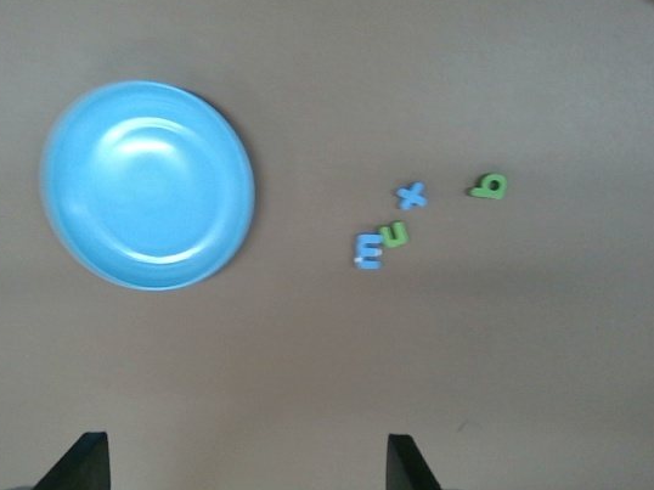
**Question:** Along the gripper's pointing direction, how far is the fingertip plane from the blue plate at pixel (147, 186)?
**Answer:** 0.318 m.

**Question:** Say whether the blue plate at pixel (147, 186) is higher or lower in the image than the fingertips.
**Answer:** Higher.

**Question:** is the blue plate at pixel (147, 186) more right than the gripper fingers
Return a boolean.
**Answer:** False

